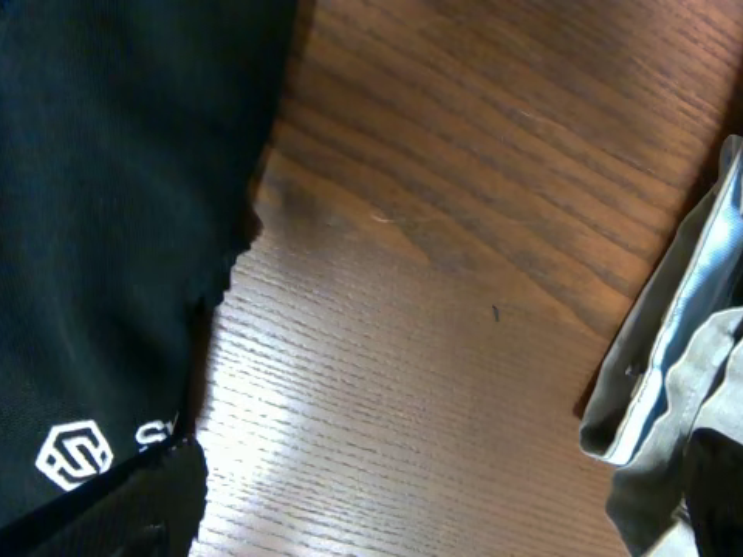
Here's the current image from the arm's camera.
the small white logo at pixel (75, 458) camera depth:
17 cm
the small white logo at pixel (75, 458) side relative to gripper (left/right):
Left
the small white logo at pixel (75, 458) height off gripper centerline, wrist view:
Down: 5 cm
